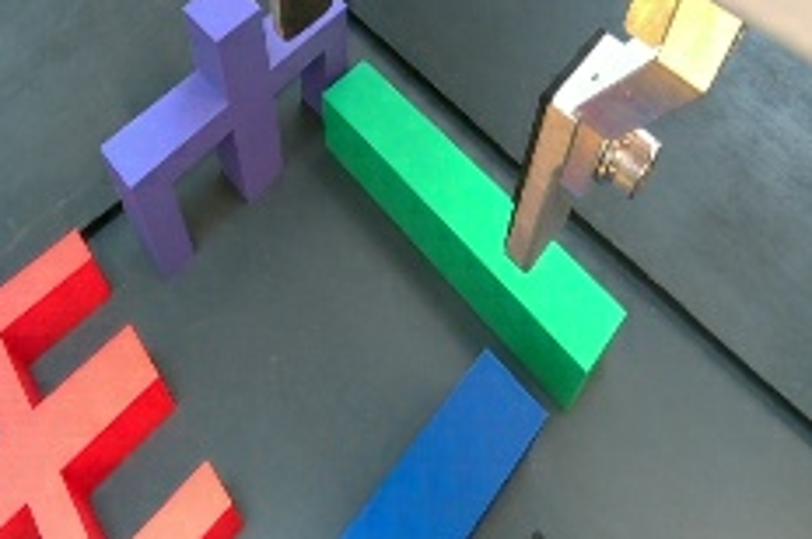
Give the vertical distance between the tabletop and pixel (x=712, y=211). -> Its height is 1.5 inches.
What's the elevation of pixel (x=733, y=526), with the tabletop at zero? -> It's 0.0 inches up.
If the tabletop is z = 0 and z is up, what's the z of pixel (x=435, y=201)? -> It's 1.4 inches up.
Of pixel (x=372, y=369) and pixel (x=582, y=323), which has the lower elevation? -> It's pixel (x=372, y=369).
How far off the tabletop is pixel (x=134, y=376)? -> Its height is 1.2 inches.
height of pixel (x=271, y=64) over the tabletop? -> It's 2.6 inches up.
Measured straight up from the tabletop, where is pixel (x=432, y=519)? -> Its height is 1.5 inches.
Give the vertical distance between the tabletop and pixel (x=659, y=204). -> It's 1.2 inches up.
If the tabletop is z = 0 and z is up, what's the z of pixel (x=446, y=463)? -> It's 1.5 inches up.
